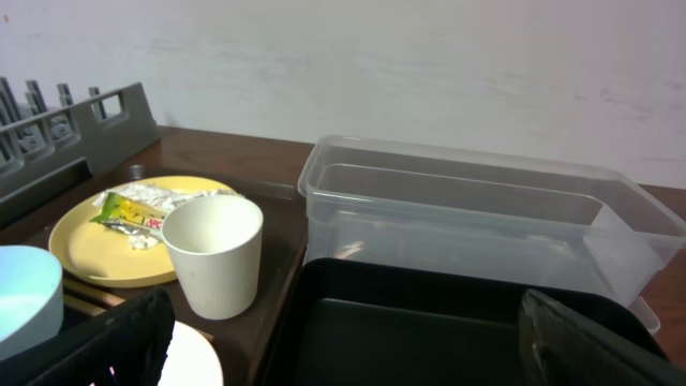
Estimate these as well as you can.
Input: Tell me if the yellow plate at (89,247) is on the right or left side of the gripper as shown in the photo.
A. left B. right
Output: A.
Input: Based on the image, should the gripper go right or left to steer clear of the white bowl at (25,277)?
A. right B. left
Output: A.
